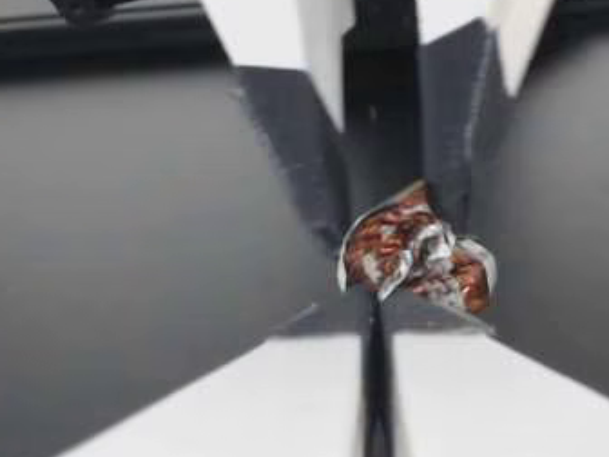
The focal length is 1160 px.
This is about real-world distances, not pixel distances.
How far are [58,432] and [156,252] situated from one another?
0.334 ft

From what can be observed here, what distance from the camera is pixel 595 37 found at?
58.7 centimetres

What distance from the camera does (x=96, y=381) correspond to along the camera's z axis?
0.44 meters

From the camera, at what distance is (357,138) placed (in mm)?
542

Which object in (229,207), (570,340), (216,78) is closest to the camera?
(570,340)

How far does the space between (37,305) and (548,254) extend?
0.21 m

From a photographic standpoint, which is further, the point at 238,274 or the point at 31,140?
the point at 31,140

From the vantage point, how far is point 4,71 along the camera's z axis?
2.116 feet

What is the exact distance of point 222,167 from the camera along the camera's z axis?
53.9 cm

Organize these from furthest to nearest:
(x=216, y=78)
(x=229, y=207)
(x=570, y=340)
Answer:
1. (x=216, y=78)
2. (x=229, y=207)
3. (x=570, y=340)

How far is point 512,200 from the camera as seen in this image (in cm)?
48.8

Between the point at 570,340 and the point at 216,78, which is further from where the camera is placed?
the point at 216,78

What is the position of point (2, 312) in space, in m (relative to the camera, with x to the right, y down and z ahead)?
(-0.122, 0.034, 0.477)

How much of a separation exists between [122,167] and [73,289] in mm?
87

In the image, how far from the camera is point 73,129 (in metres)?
0.58

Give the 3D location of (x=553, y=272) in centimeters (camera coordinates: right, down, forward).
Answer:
(9.7, 1.7, 44.7)

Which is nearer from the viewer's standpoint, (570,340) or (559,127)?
(570,340)

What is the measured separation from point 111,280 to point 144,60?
0.614 feet

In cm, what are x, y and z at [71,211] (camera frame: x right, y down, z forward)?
(-10.4, -0.8, 52.8)

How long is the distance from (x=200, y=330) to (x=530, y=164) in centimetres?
16.6

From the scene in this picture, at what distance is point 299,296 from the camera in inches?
18.00

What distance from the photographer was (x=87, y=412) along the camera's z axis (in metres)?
0.42

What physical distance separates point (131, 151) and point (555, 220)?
208 mm
